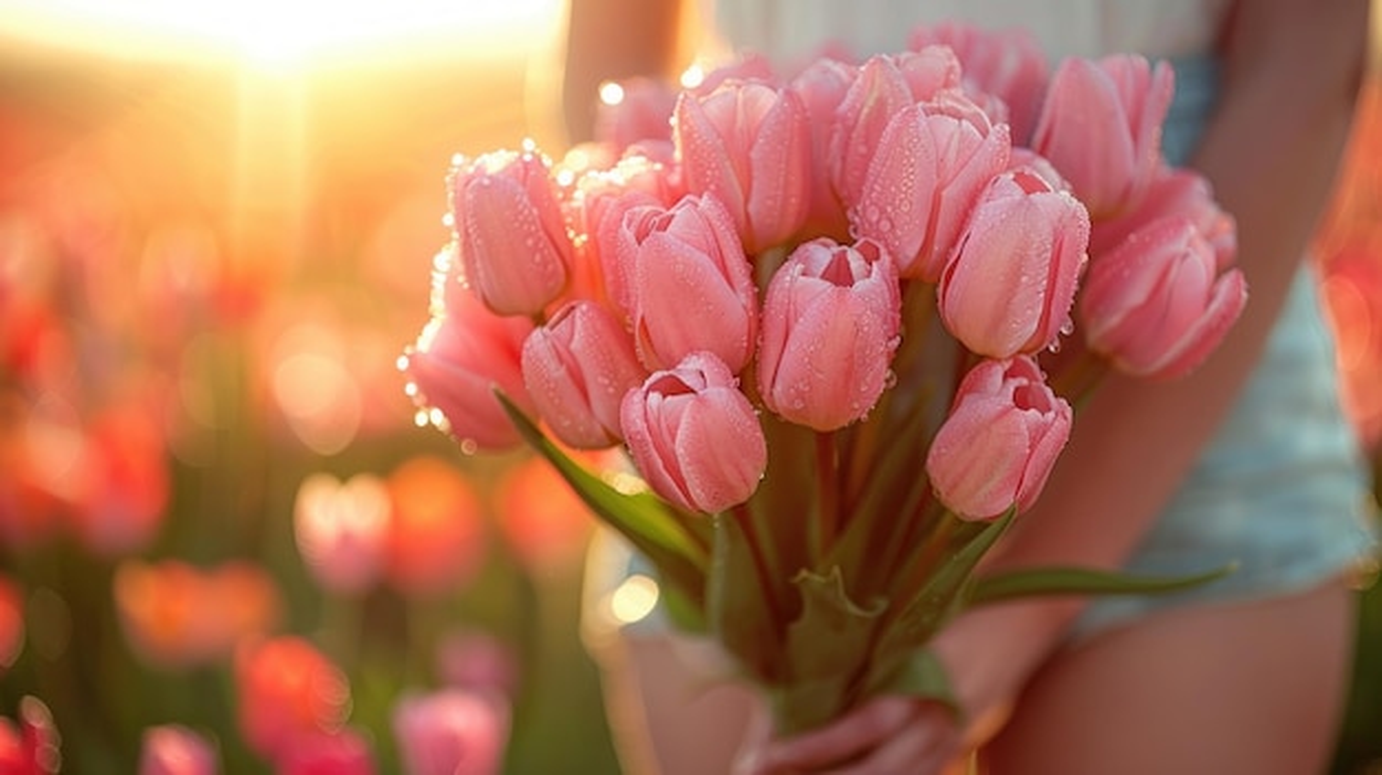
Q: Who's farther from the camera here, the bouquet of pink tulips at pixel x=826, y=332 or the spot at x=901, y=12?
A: spot at x=901, y=12
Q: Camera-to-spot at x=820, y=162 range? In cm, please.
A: 90.7
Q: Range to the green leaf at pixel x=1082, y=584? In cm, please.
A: 94.8
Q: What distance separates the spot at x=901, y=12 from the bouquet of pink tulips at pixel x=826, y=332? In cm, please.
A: 38.8
